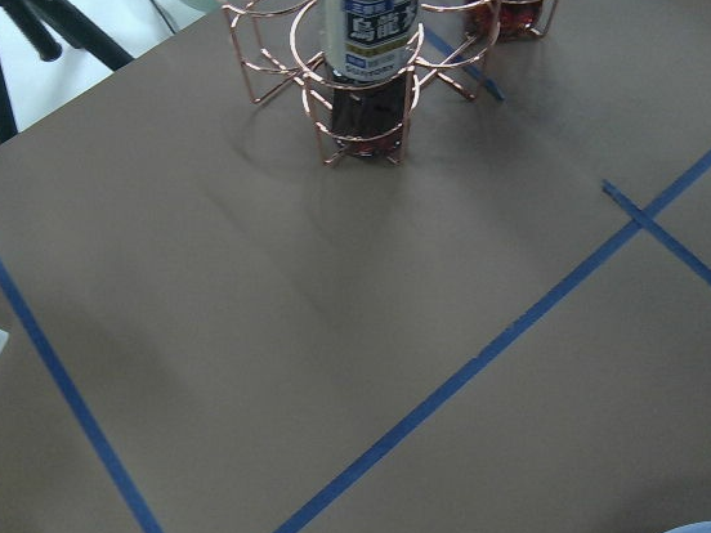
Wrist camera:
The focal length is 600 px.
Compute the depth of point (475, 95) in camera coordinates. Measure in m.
0.494 meters
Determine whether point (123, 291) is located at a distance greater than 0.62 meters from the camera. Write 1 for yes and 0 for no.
0
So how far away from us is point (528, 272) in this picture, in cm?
43.7 centimeters
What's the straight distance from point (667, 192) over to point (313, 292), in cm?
27.9 centimeters
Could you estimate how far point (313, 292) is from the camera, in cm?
44.1 centimeters
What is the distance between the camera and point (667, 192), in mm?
454 millimeters
